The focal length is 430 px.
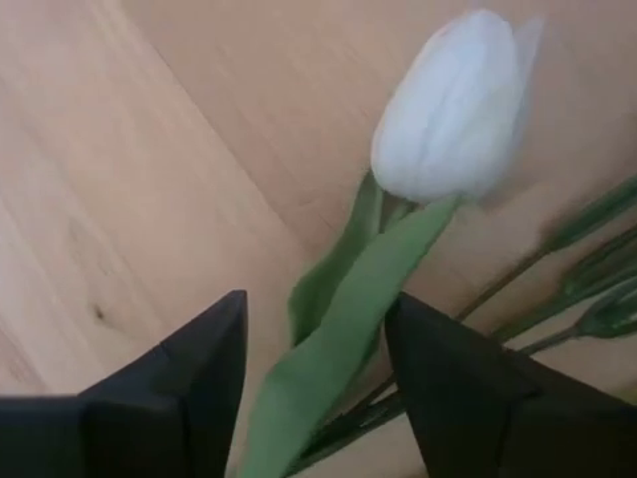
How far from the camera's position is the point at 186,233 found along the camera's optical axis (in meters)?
0.125

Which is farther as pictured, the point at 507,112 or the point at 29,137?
the point at 29,137

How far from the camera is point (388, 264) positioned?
0.316 feet

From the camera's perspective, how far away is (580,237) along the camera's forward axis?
0.111 m

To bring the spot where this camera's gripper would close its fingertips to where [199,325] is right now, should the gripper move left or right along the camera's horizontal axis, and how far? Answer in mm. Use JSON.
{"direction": "left", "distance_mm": 22}

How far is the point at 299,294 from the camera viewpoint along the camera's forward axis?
4.63 inches

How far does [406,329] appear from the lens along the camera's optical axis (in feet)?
0.301

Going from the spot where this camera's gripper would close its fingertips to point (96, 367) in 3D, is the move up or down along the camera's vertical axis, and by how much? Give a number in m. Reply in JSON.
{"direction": "down", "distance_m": 0.022}

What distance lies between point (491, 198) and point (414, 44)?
1.82 inches

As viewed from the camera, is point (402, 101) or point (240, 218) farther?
point (240, 218)

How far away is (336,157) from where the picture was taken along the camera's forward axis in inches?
4.76

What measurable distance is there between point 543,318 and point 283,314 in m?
0.067

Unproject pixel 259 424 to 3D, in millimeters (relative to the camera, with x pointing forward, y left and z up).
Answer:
(110, 15, -48)

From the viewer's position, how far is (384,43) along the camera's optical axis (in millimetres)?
118

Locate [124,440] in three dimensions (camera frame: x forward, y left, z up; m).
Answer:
(0.036, 0.017, -0.017)

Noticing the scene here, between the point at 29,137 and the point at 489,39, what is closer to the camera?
the point at 489,39

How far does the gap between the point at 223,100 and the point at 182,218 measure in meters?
0.037

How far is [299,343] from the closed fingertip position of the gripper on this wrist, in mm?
10

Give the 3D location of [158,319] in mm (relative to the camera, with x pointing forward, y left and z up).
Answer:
(127, 49, -24)

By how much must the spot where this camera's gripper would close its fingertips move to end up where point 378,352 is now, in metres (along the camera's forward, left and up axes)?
(0.005, -0.016, -0.011)

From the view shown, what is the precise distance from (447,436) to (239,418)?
0.210 feet

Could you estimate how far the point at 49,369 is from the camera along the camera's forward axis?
0.431 ft

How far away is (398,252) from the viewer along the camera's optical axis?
9.6cm

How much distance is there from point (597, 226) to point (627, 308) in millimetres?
20

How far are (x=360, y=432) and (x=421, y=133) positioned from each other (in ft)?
0.267
